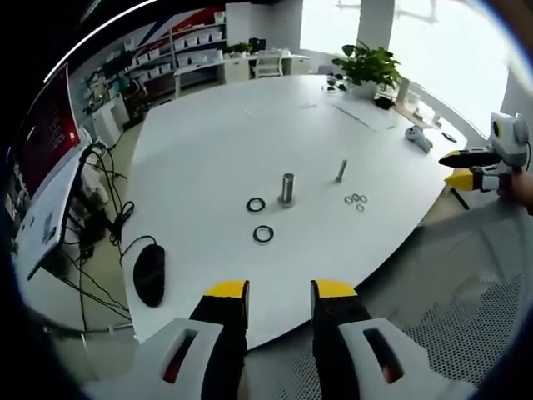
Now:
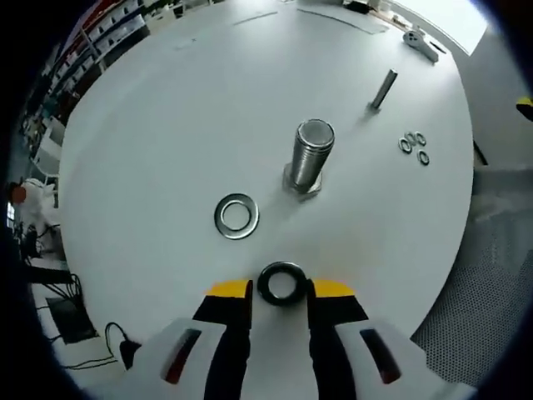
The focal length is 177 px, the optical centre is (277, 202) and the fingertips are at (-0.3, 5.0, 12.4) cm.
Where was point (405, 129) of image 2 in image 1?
[353, 192]
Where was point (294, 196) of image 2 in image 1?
[281, 205]
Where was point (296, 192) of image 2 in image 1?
[281, 204]
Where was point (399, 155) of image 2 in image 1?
[342, 203]
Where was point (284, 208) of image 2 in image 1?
[275, 208]
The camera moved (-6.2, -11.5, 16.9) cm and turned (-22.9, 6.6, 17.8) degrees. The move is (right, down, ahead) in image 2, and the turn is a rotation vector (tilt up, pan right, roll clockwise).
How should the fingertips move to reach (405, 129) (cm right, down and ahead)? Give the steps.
In image 1: (353, 192)
Lens distortion: too large to triangulate
Depth ≈ 16.0 cm
Right of the camera ≈ 15.4 cm
Down from the camera ≈ -8.9 cm
Offset = (right, down, depth) - fingertips = (15.4, -8.9, 16.0) - (-0.3, 5.0, 12.4) = (15.7, -13.9, 3.6) cm
If I closed now, would that point be between the fingertips? no
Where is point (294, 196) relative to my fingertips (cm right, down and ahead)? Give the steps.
In image 1: (281, 205)
Lens distortion: small
Corrected for the turn = (281, 205) rotated by (22.9, -6.6, -17.8) degrees = (249, 134)
Disparity in y = 134 - 196 = -62 px
Pixels from centre = 134 - 202 = -68 px
Depth = (focal length · move down - pixels from centre · move ahead) / disparity = (177 · (-11.5) - (-68) · 16.9) / (-62) = (-2035.5 - (-1149.2)) / (-62) = -886.3 / (-62) = 14.3 cm
Right of the camera = (x - centre x) · depth / focal length = (294 - 277) · 14.3 / 177 = 1.4 cm
Down from the camera = (y - centre y) · depth / focal length = (196 - 202) · 14.3 / 177 = -0.5 cm
Offset = (right, down, depth) - fingertips = (1.4, -0.5, 14.3) - (-0.3, 5.0, 12.4) = (1.7, -5.5, 1.9) cm
If I closed now, would that point be between the fingertips? no
